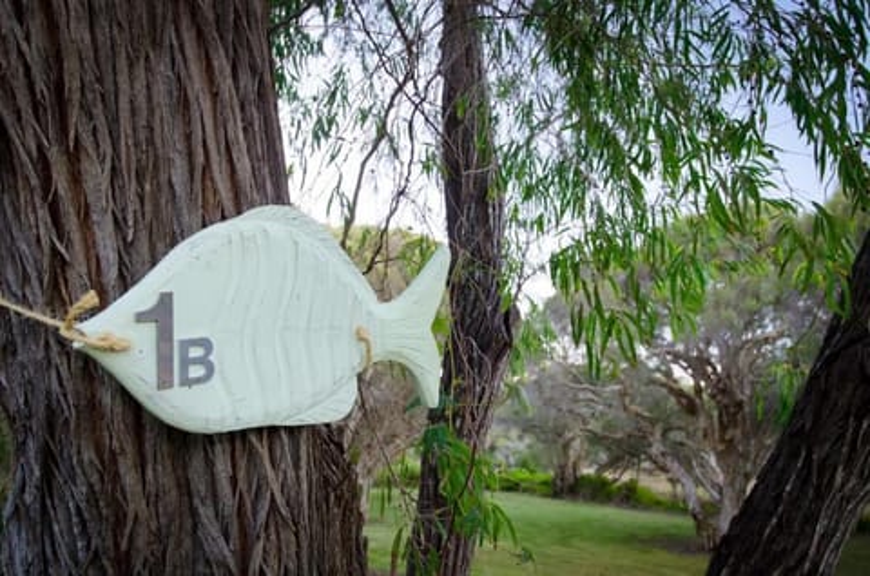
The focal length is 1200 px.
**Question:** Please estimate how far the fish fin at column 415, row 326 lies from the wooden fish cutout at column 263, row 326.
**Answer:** 0.23 m

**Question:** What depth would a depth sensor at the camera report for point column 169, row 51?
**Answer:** 1.39 m

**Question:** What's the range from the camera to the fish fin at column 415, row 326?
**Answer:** 1.52 m

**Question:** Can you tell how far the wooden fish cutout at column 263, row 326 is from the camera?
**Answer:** 1.36 m

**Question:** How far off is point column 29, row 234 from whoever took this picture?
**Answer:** 1.34 m

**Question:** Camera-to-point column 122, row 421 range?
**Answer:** 1.33 m

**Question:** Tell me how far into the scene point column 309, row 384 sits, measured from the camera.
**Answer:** 1.39 m

